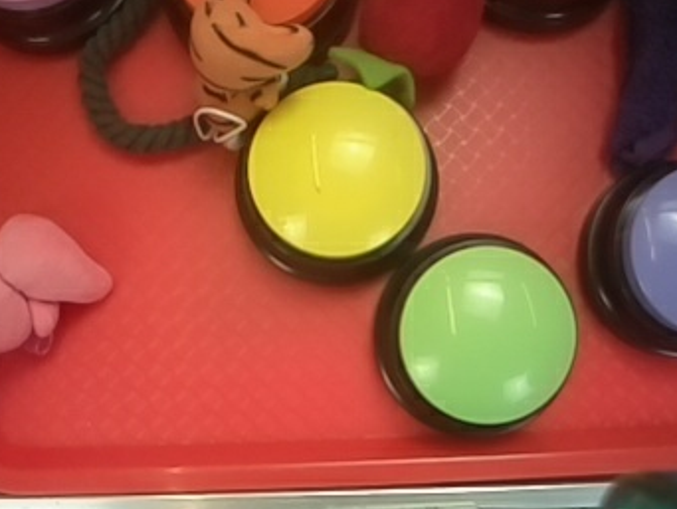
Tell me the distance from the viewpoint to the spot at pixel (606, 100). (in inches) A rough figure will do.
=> Looks like 12 inches.
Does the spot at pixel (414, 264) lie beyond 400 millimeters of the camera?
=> No.
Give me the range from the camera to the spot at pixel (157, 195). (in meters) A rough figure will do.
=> I'd estimate 0.29 meters.
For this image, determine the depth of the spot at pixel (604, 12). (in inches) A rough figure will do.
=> Somewhere near 12 inches.
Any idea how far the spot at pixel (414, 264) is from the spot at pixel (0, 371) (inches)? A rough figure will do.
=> Looks like 7 inches.
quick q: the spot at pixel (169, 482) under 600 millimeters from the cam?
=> Yes.
